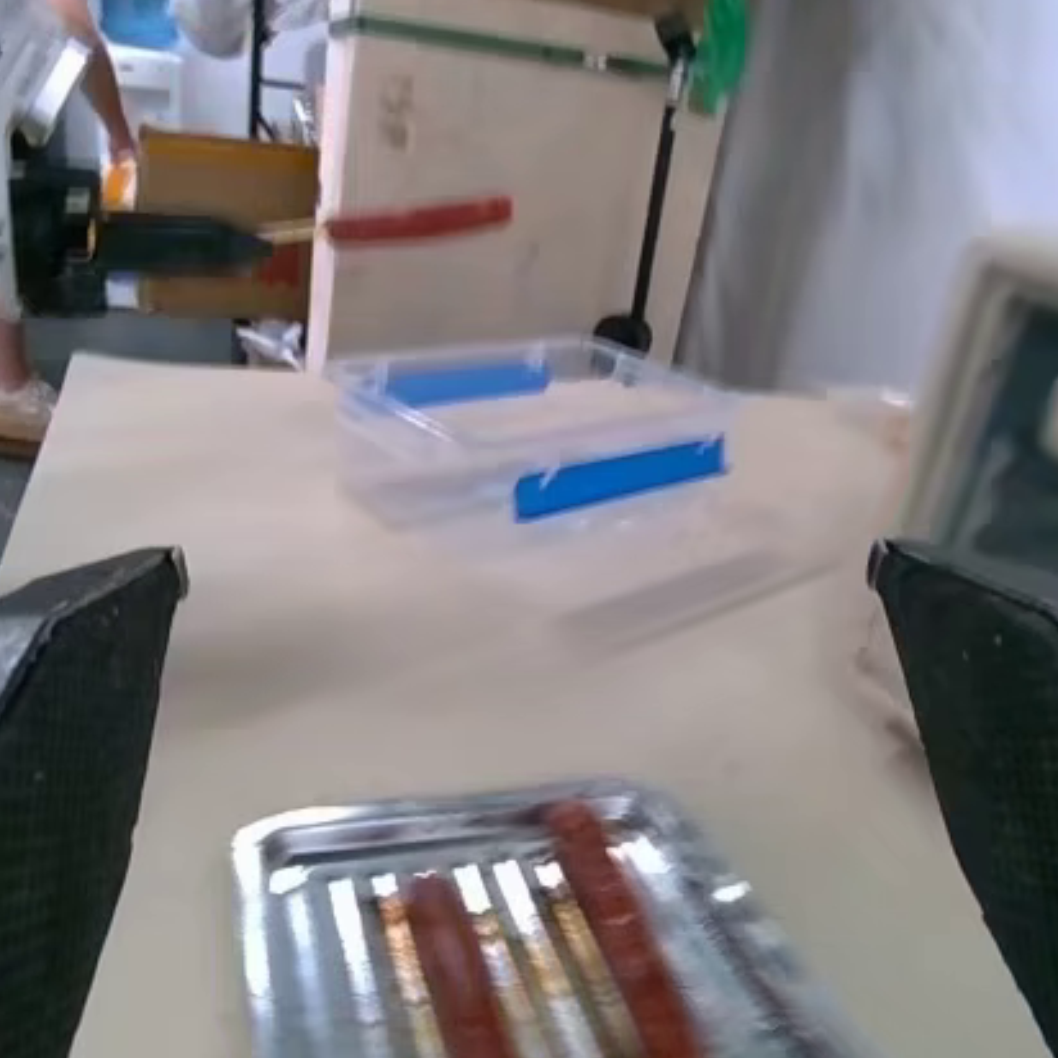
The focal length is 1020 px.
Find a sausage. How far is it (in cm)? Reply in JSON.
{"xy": [478, 1043], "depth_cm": 24.8}
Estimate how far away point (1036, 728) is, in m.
0.074
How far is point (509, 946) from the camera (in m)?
0.276
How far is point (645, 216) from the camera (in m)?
0.920
